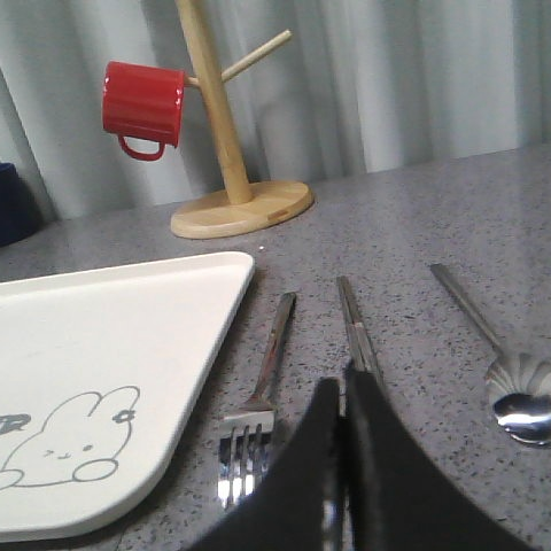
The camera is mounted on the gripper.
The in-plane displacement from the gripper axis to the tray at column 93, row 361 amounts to 6.1 inches to the left and 4.3 inches down.
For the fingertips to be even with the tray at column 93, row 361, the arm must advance 8.2 inches.
